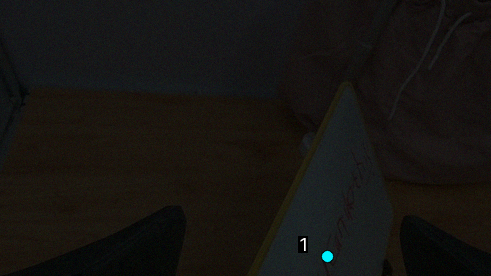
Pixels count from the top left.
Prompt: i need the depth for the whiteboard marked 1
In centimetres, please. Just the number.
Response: 42.2

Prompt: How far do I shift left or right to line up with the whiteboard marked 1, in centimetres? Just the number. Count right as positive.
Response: 3.7

